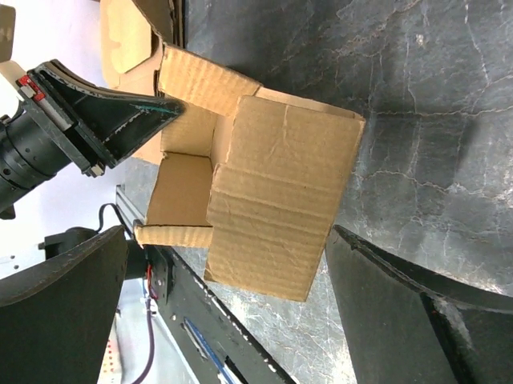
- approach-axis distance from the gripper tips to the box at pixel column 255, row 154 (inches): 0.7
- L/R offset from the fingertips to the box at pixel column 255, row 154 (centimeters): 1.2 right
